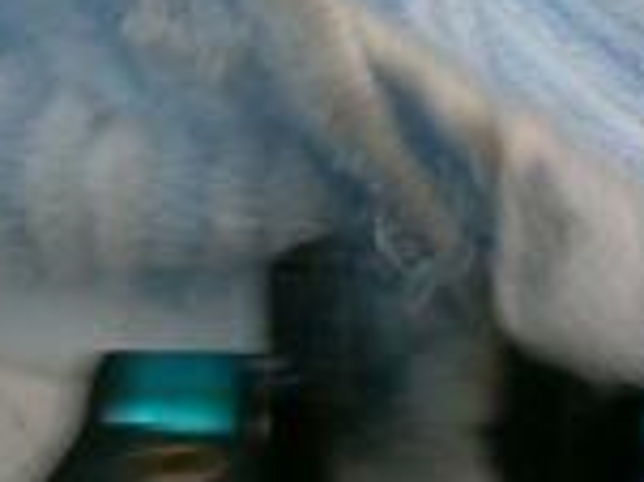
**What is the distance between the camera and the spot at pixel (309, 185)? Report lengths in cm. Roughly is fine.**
9 cm.

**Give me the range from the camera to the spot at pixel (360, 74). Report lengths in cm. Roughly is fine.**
9 cm.

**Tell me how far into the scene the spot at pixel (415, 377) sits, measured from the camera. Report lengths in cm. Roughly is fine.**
9 cm.

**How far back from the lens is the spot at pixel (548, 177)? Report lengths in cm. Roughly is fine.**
8 cm.

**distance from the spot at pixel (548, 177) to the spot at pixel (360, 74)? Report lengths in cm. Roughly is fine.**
2 cm.

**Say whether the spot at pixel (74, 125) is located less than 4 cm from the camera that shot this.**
No.

